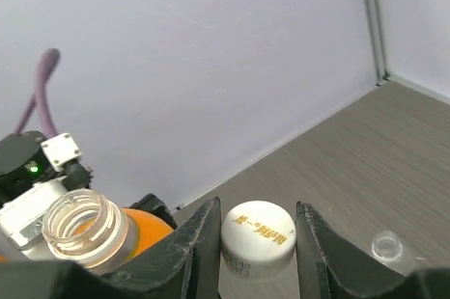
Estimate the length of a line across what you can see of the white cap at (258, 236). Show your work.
Real span ≈ 2.9 cm
Endpoints: (258, 201), (258, 279)
Apparent span = 279 - 201 = 78 px
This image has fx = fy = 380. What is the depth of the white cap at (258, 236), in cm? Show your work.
Depth = focal length * real span / apparent span = 380 * 2.9 / 78 = 14.1 cm
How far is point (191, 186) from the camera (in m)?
0.93
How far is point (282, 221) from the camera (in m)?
0.14
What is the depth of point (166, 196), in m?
0.91
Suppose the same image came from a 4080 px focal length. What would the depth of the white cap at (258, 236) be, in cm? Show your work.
Depth = focal length * real span / apparent span = 4080 * 2.9 / 78 = 151.7 cm
